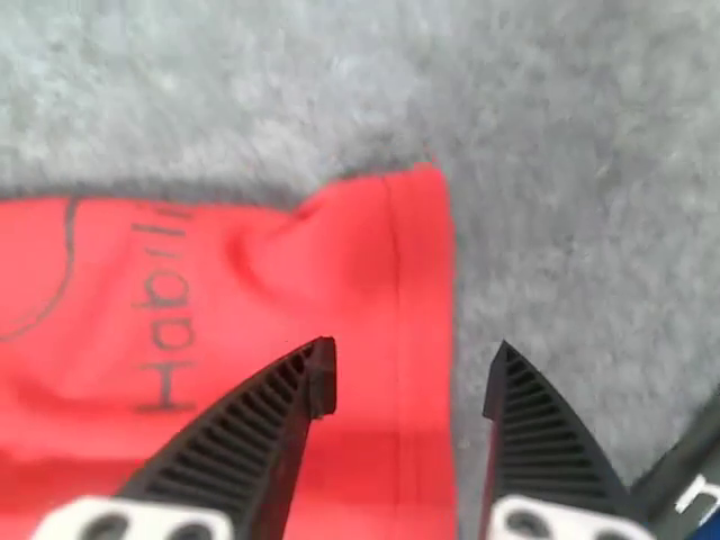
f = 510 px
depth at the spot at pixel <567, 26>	0.151 m
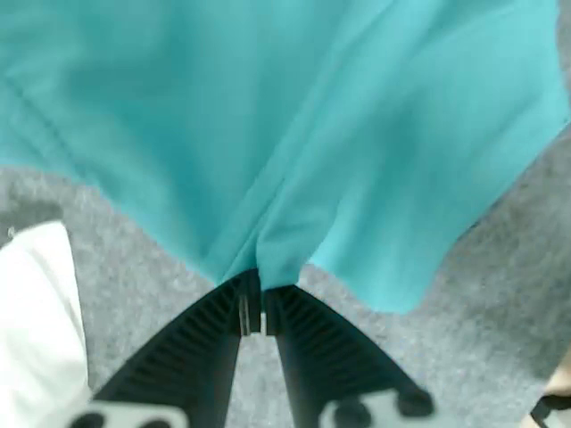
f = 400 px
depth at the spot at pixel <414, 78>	0.140 m
